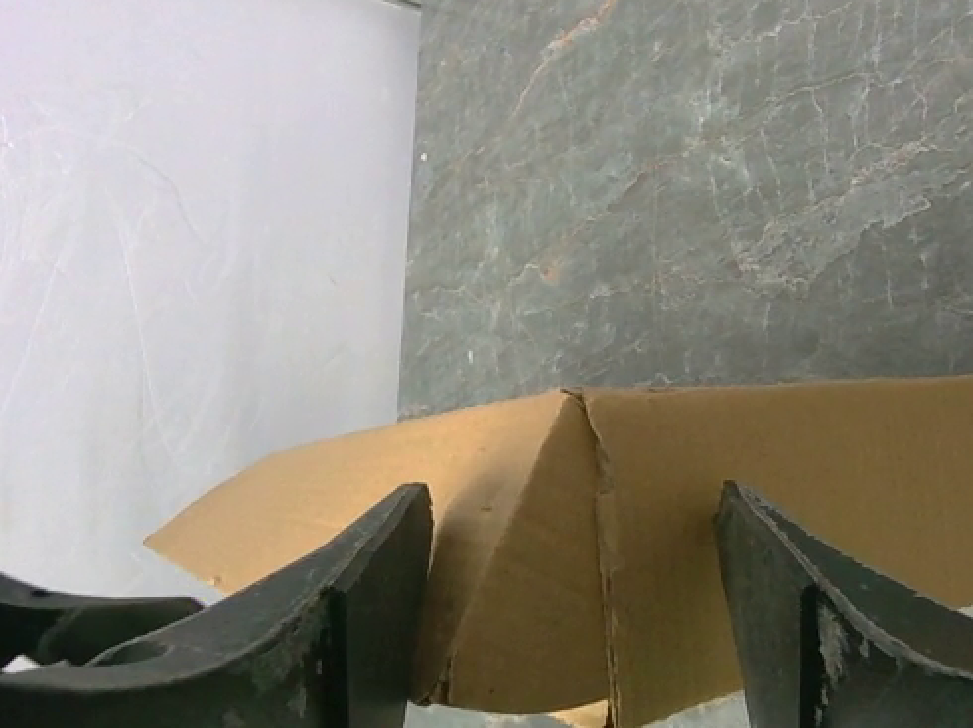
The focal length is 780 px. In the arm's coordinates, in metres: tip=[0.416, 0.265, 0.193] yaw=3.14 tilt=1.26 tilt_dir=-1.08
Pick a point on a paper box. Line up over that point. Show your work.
Paper box: at (572, 600)
Spot straight below the gripper: (572, 502)
Error right in the image ≈ 0.013 m
Error up in the image ≈ -0.016 m
Image right, in the arm's axes = (cos(yaw), sin(yaw)) = (cos(3.14), sin(3.14)) = (-1.000, 0.002)
Image up, in the arm's axes = (-sin(yaw), cos(yaw)) = (-0.002, -1.000)
Move = error right · image right + error up · image up = 0.013 · (-1.000, 0.002) + (-0.016) · (-0.002, -1.000) = (-0.013, 0.016) m
New position = tip + move = (0.416, 0.265) + (-0.013, 0.016) = (0.403, 0.281) m
Distance to move = √((-0.013)² + 0.016²) = 0.021 m
Already lined up (within 0.02 m)? 0.021 ≥ 0.02, so no
